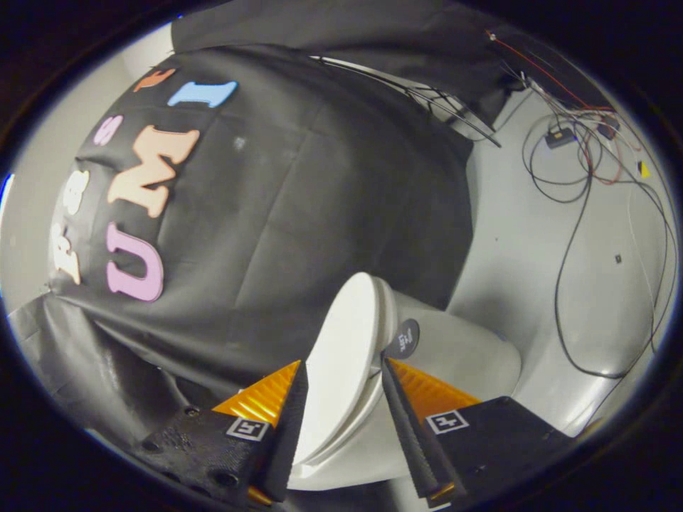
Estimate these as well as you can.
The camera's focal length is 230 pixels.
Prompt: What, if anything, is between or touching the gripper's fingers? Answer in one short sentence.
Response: The gripper's fingers are at the rim of a white, round container with a lid.

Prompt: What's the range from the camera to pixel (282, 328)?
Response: 574 millimeters, roughly.

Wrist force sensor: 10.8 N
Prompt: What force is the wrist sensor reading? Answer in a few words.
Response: 10.8 N

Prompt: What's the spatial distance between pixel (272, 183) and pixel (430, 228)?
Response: It's about 436 millimeters.

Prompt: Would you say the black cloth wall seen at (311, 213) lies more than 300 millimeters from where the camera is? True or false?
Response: true

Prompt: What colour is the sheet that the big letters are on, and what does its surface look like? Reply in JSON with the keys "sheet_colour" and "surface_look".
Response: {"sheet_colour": "black", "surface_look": "smooth with some creases"}

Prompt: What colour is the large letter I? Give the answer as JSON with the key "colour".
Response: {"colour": "light blue"}

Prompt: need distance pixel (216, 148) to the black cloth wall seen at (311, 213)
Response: I'd say 363 millimeters.

